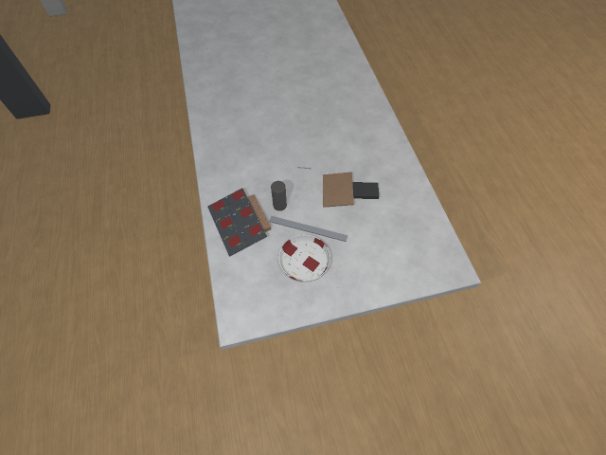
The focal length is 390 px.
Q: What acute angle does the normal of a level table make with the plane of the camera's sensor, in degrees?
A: 60
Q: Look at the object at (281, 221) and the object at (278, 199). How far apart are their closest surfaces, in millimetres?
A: 21
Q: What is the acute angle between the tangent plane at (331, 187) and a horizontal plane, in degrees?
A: 10
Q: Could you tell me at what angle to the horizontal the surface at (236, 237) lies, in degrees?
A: 12
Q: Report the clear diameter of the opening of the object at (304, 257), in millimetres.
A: 122
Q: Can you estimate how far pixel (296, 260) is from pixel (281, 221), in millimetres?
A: 119
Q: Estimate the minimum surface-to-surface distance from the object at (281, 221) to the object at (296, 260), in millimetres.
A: 22
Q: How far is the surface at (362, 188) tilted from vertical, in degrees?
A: 90
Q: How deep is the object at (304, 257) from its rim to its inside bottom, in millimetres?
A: 17
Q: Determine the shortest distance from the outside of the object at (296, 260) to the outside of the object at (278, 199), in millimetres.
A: 96
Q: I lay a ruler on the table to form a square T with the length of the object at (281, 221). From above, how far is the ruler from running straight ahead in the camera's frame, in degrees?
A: 17
